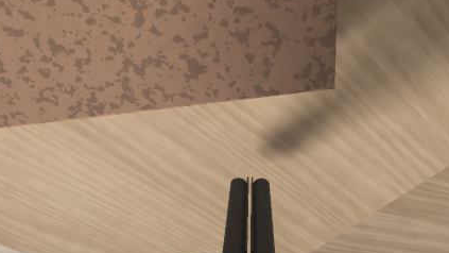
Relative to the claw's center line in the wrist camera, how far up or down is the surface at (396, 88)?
Viewed through the wrist-mounted camera, the surface at (396, 88) is displaced vertically from the gripper's boresight by 3.9 cm up.
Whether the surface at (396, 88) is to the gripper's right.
Yes
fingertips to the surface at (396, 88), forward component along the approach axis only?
Along the gripper's pointing direction, the surface at (396, 88) lies ahead of the fingertips by 1.2 cm.
